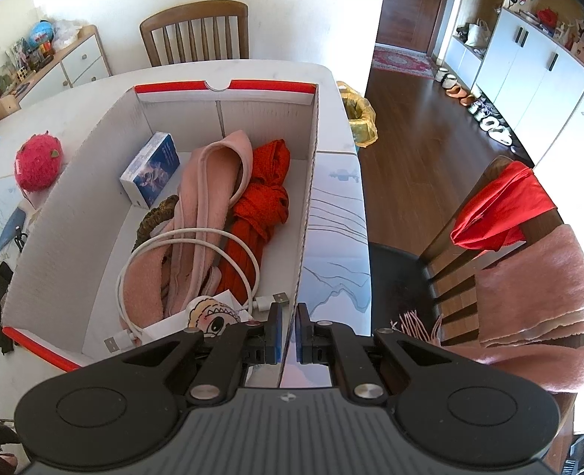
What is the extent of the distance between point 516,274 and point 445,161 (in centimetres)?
128.7

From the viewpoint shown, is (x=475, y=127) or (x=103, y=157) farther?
(x=475, y=127)

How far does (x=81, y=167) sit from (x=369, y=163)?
1306mm

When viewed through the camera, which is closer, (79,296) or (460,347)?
(79,296)

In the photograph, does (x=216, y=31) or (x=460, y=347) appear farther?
(x=216, y=31)

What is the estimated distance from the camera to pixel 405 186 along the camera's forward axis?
4.108 ft

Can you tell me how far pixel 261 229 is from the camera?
0.782 ft

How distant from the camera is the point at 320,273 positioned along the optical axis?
0.250 m

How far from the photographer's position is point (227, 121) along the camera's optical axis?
0.278m

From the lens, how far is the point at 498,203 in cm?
34.9

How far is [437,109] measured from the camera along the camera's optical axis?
1.663 meters

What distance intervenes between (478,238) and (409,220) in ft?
2.618

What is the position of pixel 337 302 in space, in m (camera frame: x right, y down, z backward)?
(0.040, 0.057, -0.237)

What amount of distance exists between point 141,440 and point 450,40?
120.57 inches

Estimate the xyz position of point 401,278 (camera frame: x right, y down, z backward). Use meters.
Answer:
(0.240, 0.089, -0.574)

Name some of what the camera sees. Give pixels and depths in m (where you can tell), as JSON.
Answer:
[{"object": "wooden chair", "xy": [206, 9], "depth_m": 0.747}, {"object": "white cardboard box", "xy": [67, 233], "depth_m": 0.185}, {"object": "small blue carton", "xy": [151, 168], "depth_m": 0.255}, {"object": "cartoon packet", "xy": [212, 315]}, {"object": "pink cloth", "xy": [212, 173], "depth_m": 0.240}, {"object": "yellow bag", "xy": [359, 114], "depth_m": 1.141}]

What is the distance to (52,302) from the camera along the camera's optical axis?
0.165 metres

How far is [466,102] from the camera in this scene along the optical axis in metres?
1.725
